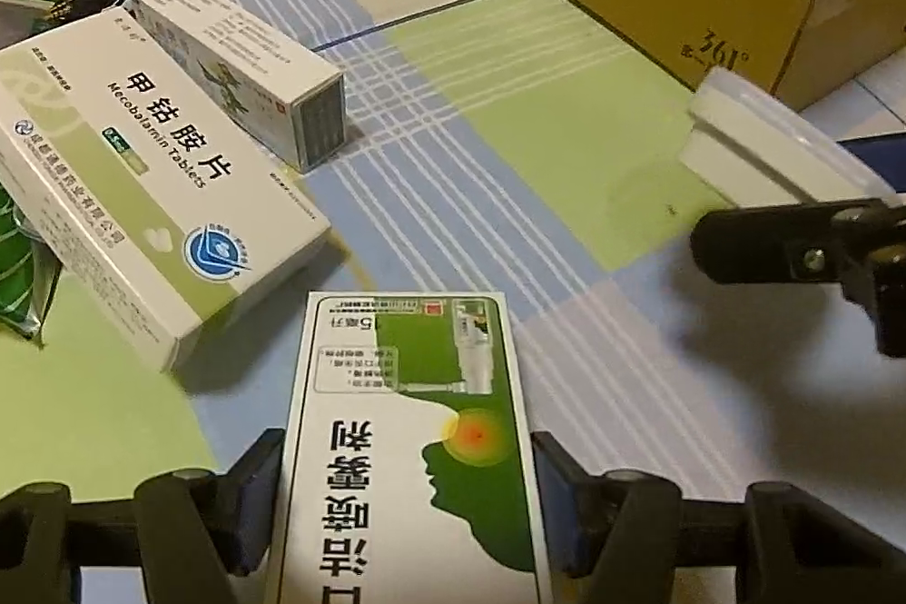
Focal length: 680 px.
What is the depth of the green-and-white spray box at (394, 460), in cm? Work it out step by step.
Physical size: about 5.3 cm
Opposite edges: (282, 461), (532, 460)
Apparent size = sqrt((532 - 282)^2 + (461 - 460)^2) = 250 px
Distance = focal length * physical size / apparent size = 680 * 5.3 / 250 = 14.4 cm
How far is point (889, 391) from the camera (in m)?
0.206
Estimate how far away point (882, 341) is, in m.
0.097
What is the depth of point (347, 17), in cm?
32.5
